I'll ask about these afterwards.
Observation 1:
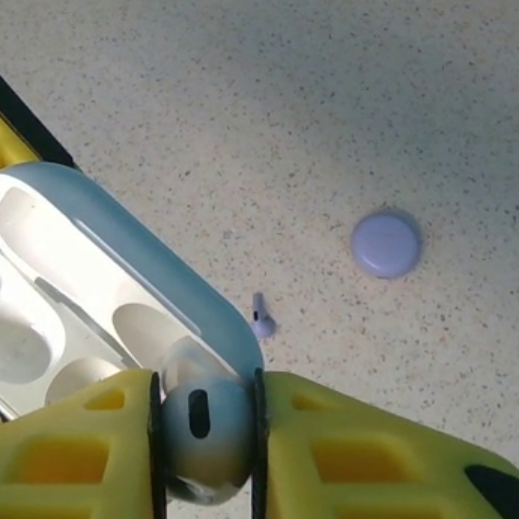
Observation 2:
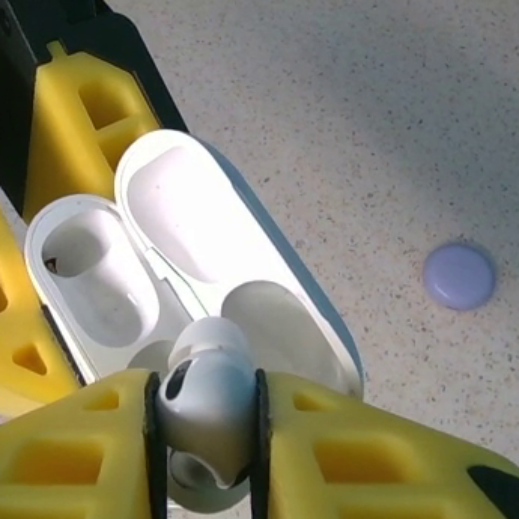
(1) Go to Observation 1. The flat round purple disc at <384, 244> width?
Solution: It's about 5.1 cm across.
